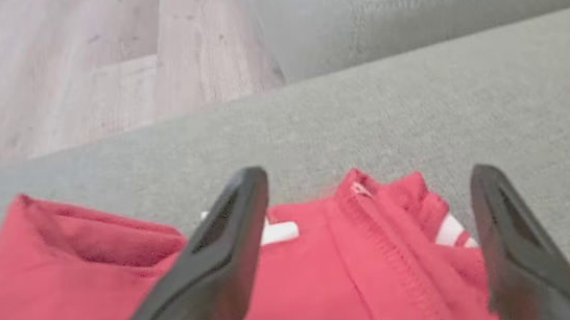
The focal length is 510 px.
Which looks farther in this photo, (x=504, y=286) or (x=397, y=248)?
(x=397, y=248)

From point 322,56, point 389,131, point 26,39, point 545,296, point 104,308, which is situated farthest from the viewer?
point 26,39

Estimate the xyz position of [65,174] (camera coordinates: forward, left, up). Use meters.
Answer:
(0.306, 0.120, -0.008)

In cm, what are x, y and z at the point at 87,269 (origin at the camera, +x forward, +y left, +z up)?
(16.1, 5.7, -3.2)

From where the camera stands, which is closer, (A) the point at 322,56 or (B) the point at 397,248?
(B) the point at 397,248

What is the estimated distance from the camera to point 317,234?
18.2 cm

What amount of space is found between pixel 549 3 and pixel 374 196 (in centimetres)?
43.2

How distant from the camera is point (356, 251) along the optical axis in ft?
0.545

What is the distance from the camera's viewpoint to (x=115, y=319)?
14.8 centimetres

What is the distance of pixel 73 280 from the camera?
0.155 meters

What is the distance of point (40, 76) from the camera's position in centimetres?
118.0

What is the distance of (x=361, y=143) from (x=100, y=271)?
0.478 ft

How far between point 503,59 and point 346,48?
9.13 inches

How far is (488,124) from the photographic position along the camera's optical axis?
0.824ft

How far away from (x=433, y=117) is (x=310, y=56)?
0.998 feet

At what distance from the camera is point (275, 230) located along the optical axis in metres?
0.184

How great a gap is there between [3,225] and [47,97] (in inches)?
40.23

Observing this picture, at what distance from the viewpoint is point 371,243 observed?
16.6 centimetres

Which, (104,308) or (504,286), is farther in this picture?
(104,308)

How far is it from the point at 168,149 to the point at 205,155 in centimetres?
2.6

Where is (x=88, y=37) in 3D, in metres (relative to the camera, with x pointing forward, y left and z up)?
(1.273, 0.456, 0.292)

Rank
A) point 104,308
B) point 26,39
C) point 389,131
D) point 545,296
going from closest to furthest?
point 545,296 → point 104,308 → point 389,131 → point 26,39

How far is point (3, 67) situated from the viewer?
123.8cm
